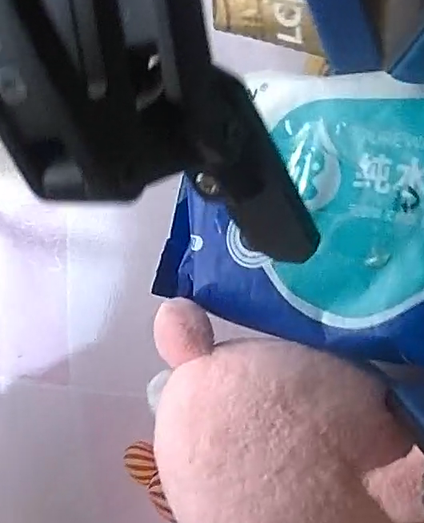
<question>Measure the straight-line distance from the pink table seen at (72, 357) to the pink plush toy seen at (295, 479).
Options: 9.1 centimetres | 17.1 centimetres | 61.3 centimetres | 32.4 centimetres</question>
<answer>17.1 centimetres</answer>
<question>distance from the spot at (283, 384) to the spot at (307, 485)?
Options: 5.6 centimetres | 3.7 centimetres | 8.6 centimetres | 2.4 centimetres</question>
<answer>2.4 centimetres</answer>
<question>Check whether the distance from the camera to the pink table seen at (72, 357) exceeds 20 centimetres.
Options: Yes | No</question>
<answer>Yes</answer>
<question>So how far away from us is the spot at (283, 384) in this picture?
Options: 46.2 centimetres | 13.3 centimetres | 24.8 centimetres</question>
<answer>13.3 centimetres</answer>
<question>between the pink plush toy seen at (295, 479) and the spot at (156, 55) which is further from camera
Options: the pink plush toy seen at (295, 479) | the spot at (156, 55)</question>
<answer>the pink plush toy seen at (295, 479)</answer>
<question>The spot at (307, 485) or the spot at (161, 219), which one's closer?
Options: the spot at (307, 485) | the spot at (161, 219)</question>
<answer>the spot at (307, 485)</answer>
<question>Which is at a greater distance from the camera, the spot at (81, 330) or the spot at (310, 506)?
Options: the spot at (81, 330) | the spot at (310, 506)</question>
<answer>the spot at (81, 330)</answer>
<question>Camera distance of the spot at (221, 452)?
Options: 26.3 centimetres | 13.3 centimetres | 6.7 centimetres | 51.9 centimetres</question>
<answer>13.3 centimetres</answer>
